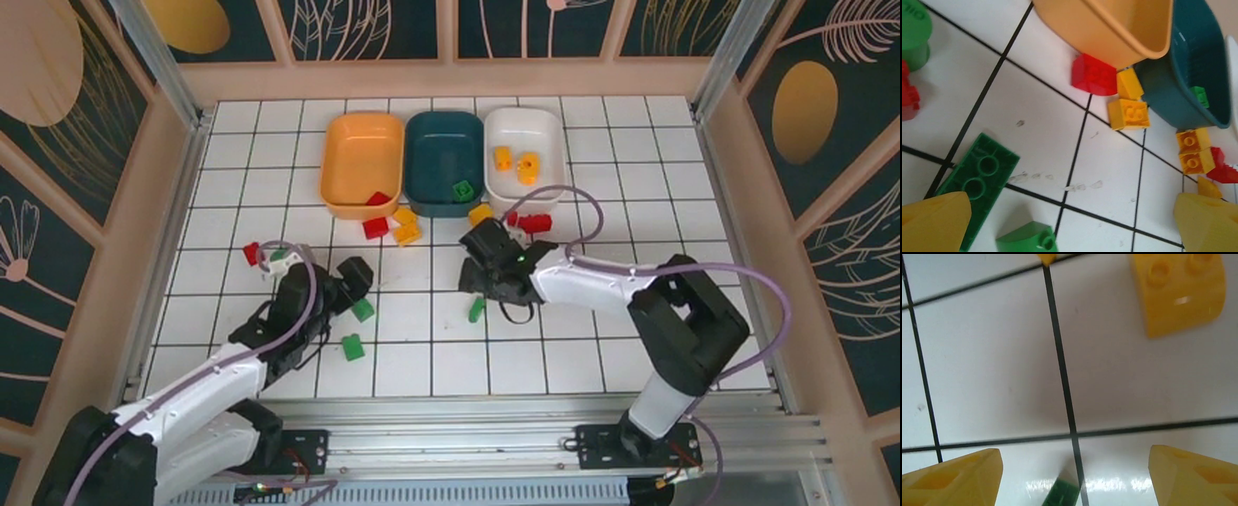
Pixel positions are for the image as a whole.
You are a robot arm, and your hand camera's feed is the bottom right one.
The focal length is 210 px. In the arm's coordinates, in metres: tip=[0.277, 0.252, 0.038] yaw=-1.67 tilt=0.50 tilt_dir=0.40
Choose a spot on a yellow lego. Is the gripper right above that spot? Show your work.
Yellow lego: pixel (1180, 291)
Going straight down, the gripper lands at: (1085, 440)
Error right in the picture: about 0.046 m
Error up in the picture: about 0.073 m
Picture right, in the arm's axes = (cos(yaw), sin(yaw)) = (cos(-1.67), sin(-1.67)) = (-0.099, -0.995)
Picture up, in the arm's axes = (-sin(yaw), cos(yaw)) = (0.995, -0.099)
Move = error right * picture right + error up * picture up = 0.046 * (-0.099, -0.995) + 0.073 * (0.995, -0.099) = (0.068, -0.053) m
New position = tip + move = (0.277, 0.252) + (0.068, -0.053) = (0.345, 0.199) m
Distance to move = sqrt(0.068^2 + (-0.053)^2) = 0.086 m
Lined up (within 0.02 m)? 0.086 >= 0.02, so no
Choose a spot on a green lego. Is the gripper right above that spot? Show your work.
Green lego: pixel (1062, 495)
Going straight down, the gripper lands at: (1085, 440)
Error right in the picture: about -0.012 m
Error up in the picture: about -0.029 m
Picture right, in the arm's axes = (cos(yaw), sin(yaw)) = (cos(-1.67), sin(-1.67)) = (-0.099, -0.995)
Picture up, in the arm's axes = (-sin(yaw), cos(yaw)) = (0.995, -0.099)
Move = error right * picture right + error up * picture up = -0.012 * (-0.099, -0.995) + (-0.029) * (0.995, -0.099) = (-0.028, 0.015) m
New position = tip + move = (0.277, 0.252) + (-0.028, 0.015) = (0.249, 0.267) m
Distance to move = sqrt((-0.028)^2 + 0.015^2) = 0.032 m
Lined up (within 0.02 m)? 0.032 >= 0.02, so no
